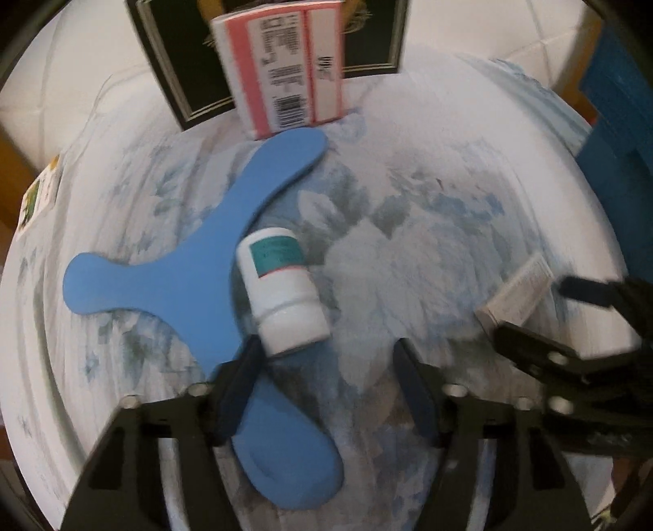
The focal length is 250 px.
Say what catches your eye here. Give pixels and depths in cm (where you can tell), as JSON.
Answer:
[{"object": "black gift bag", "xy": [183, 73]}, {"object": "pink tissue pack", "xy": [282, 61], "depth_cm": 12.3}, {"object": "white pill bottle", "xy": [282, 286], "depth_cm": 11.6}]

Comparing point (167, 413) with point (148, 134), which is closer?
point (167, 413)

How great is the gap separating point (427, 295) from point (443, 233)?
0.046 meters

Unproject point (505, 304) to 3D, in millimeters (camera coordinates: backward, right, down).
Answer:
(-123, 109, 18)

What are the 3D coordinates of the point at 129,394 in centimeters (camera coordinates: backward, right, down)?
(-11.7, -13.2, 8.0)

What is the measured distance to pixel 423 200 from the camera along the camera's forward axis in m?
0.162

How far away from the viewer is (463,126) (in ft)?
0.646

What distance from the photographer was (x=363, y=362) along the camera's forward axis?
0.416 feet

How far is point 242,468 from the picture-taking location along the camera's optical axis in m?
0.101

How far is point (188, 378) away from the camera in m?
0.121

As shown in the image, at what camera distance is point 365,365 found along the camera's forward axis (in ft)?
0.414

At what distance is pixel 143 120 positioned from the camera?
0.750 ft

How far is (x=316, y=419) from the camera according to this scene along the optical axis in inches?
4.60

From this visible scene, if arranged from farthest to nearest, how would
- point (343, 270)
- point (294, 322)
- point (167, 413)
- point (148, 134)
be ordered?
point (148, 134) → point (343, 270) → point (294, 322) → point (167, 413)

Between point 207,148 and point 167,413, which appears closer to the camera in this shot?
point 167,413

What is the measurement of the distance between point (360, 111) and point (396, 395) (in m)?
0.234

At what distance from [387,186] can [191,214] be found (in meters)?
0.144

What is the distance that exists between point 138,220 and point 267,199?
0.389 ft
